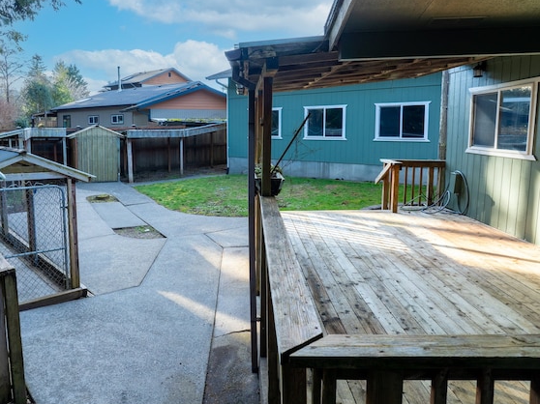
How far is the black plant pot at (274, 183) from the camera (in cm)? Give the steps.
Edges: (254, 180), (284, 180)
True size ≈ 29.8 cm
Size in pixels = 284 - 254 = 30 px
Focal length ≈ 420 px
Distance = focal length × true size / size in pixels = 420 × 29.8 / 30 = 417.2 cm
